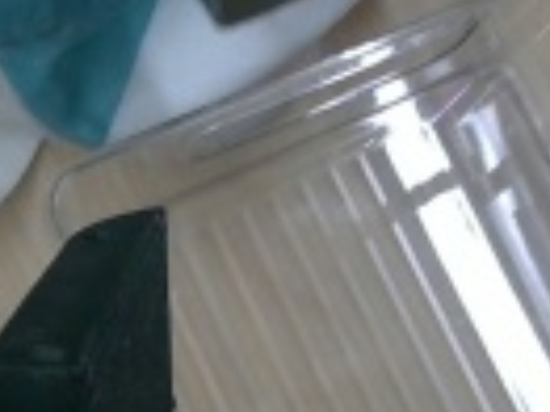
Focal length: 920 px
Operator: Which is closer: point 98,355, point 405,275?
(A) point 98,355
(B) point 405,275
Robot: A
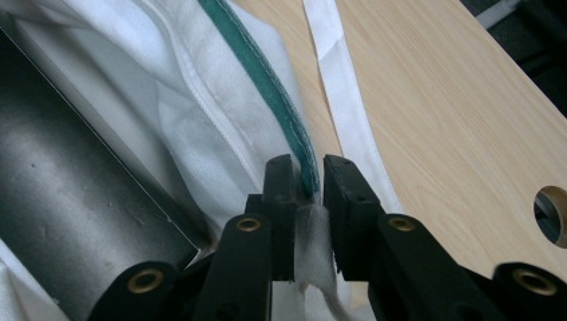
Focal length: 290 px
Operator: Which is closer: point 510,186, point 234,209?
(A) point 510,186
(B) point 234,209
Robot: B
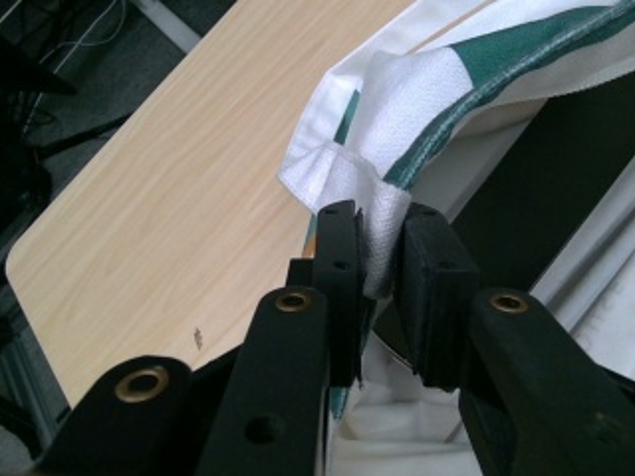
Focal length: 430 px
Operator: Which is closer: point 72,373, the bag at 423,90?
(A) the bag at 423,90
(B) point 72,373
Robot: A
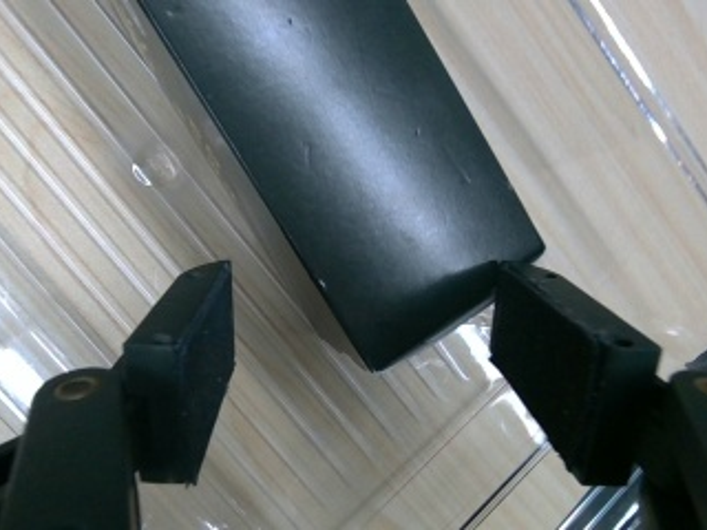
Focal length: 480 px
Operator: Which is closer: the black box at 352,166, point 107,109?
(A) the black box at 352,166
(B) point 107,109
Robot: A
